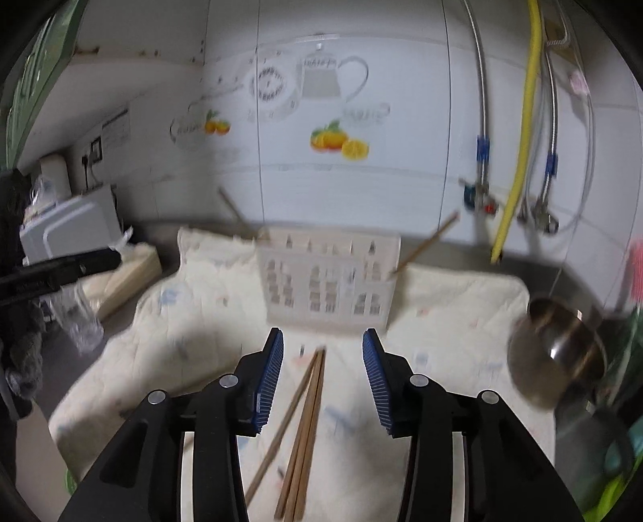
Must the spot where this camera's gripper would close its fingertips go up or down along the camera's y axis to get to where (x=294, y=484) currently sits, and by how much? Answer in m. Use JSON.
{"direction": "down", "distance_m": 0.173}

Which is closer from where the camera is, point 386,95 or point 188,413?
point 188,413

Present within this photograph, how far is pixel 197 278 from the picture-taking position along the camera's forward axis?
0.485m

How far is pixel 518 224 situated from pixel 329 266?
1.212ft

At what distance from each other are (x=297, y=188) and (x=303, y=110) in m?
0.146

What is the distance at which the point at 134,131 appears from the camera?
0.429 m

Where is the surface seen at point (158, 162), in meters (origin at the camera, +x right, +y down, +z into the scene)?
(-0.394, -0.271, 0.464)

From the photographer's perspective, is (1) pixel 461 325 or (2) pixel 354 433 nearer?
(2) pixel 354 433

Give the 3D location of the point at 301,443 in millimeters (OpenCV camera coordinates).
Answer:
(-21, 184, 220)

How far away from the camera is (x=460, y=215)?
37.8 centimetres

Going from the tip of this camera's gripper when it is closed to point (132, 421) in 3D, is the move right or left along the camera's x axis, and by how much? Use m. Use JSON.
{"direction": "left", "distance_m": 0.059}

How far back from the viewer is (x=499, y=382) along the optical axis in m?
0.262

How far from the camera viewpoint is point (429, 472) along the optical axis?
0.041m

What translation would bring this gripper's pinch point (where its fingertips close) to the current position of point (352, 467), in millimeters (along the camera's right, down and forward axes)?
(31, 164, 68)

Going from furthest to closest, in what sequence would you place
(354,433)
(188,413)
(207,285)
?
(207,285) > (354,433) > (188,413)

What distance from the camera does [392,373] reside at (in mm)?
86

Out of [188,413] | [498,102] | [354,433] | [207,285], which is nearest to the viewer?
[188,413]

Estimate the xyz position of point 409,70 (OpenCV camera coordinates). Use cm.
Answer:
(14.1, -32.3, 27.5)

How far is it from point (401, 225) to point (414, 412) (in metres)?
0.392

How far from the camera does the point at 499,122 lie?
0.271m

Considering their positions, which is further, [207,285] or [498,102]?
[207,285]

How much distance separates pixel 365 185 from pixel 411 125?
5.26 inches

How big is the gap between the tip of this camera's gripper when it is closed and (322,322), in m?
0.235

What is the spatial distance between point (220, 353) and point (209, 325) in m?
0.070

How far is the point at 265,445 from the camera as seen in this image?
21.9cm

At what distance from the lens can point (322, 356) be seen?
0.333m

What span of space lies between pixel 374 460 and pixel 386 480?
1.12 inches
